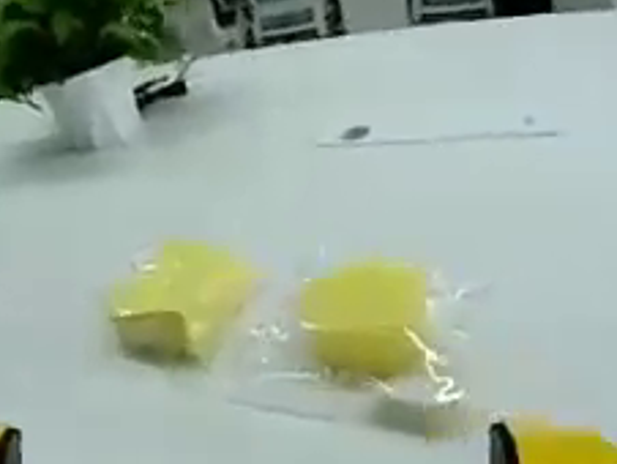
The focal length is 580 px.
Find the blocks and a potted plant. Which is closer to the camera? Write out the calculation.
Blocks: at (181, 298), depth ≈ 38.9 cm
Potted plant: at (75, 42), depth ≈ 83.7 cm
Compare the depths: 38.9 < 83.7
Closer: blocks
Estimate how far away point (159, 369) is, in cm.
38.3
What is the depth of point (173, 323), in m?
0.379
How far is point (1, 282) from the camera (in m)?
0.571
